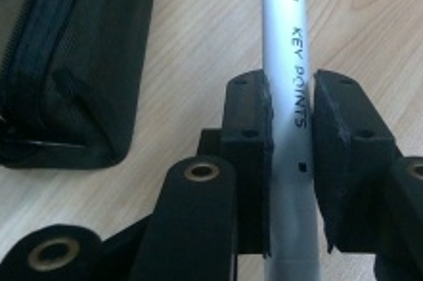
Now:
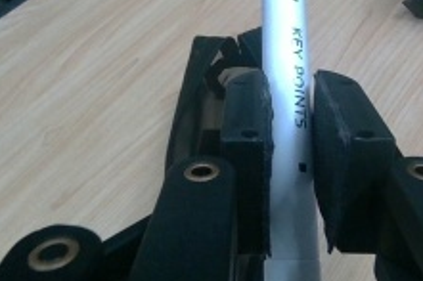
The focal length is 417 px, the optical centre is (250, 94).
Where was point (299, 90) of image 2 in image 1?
moved
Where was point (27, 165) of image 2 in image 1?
out of view
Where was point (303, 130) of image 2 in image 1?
moved
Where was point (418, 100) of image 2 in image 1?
out of view
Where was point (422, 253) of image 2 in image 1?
on the gripper
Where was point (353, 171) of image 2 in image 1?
on the gripper
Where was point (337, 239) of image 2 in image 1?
on the gripper
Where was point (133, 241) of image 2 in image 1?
on the gripper
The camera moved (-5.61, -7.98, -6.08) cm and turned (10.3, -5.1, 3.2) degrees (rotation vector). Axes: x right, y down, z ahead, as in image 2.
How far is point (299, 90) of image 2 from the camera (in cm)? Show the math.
Same point in image 1: it moved, so can't triangulate
Estimated depth ~ 10.6 cm
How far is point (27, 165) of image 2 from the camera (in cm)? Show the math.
Same point in image 1: out of view, so can't triangulate
Estimated depth ~ 33.1 cm
